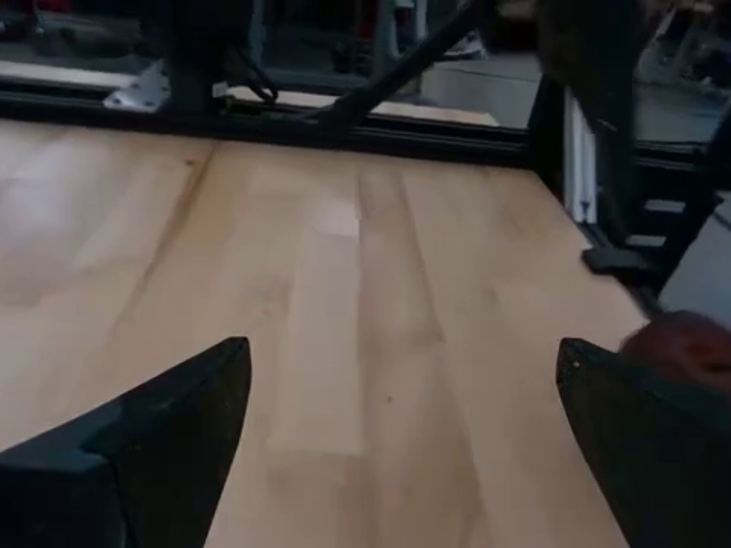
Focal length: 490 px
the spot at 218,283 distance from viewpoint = 31.0 centimeters
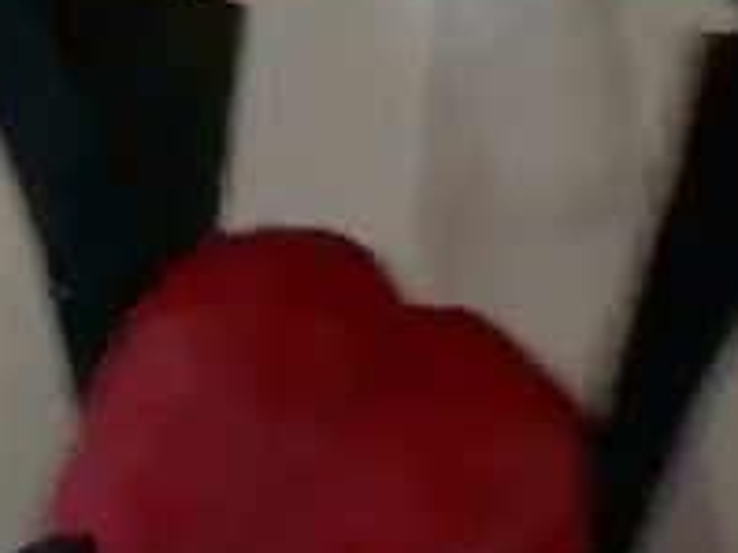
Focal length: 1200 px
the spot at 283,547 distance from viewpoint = 11.9 centimeters
